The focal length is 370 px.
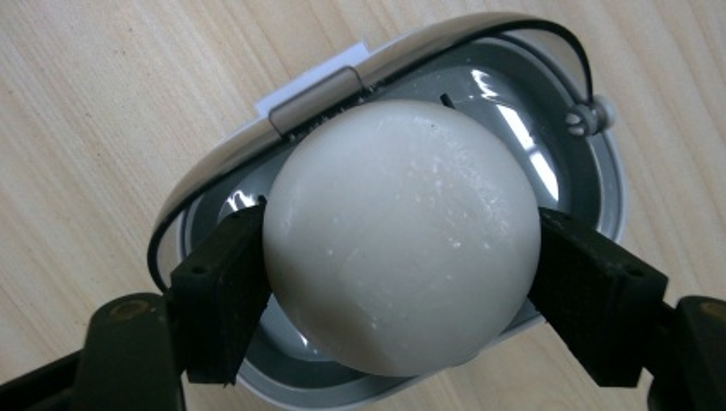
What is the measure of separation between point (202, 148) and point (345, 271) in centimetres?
10.3

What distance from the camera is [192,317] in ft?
0.21

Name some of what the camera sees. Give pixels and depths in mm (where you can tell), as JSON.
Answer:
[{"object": "round white soap bar", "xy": [403, 232], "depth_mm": 69}, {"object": "oval silver soap dish", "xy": [562, 161]}]

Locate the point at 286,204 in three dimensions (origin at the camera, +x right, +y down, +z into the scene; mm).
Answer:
(-15, 0, 74)

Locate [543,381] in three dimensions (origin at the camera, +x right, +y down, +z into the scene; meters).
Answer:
(0.082, 0.080, 0.168)

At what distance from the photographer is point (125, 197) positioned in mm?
148

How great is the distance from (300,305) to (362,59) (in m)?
0.10

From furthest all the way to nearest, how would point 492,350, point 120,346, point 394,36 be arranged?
point 492,350
point 394,36
point 120,346

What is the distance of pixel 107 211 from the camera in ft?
0.49

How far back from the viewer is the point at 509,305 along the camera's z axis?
7.5 centimetres

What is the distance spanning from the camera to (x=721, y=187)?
15.2 cm

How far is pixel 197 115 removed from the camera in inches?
5.68

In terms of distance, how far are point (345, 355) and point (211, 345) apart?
2.6 centimetres

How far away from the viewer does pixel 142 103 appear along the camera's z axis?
0.14m

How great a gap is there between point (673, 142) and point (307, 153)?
0.508 ft

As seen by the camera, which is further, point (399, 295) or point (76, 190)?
point (76, 190)

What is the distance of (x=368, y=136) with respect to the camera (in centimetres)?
7.2

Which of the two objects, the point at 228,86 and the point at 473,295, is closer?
the point at 473,295
